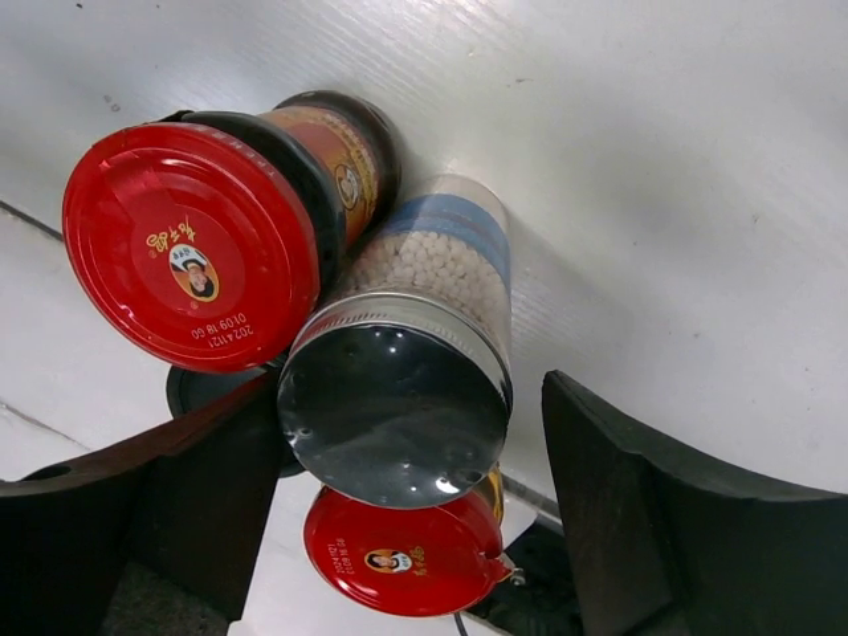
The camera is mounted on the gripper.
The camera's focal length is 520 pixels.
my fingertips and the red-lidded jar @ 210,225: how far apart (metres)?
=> 0.068 m
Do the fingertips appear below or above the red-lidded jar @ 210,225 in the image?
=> below
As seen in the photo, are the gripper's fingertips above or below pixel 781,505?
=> above
